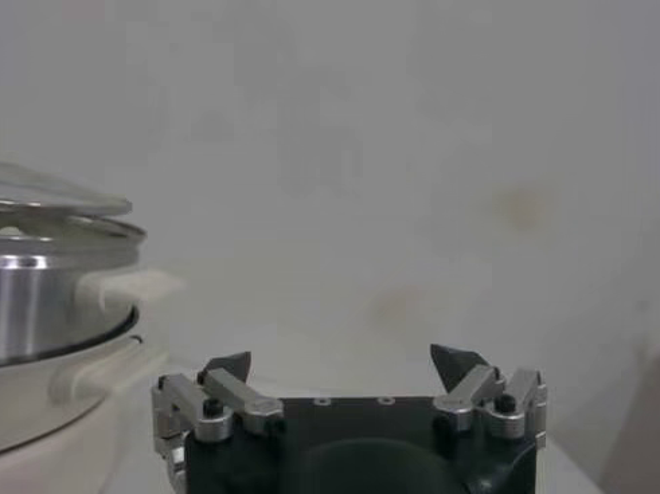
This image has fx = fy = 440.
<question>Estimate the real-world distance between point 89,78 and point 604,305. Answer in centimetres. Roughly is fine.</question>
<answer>83</answer>
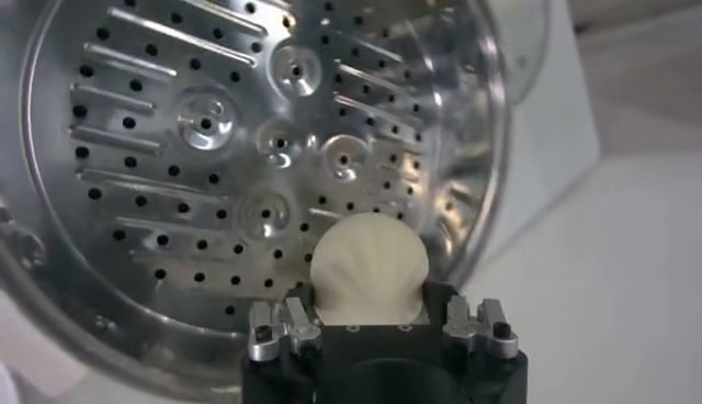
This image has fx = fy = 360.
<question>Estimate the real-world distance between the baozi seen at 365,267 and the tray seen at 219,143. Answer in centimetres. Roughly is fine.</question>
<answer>12</answer>
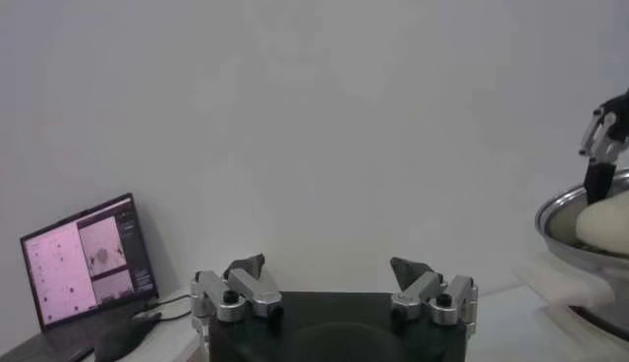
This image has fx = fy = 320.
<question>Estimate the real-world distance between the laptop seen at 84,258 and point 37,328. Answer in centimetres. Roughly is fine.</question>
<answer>29</answer>
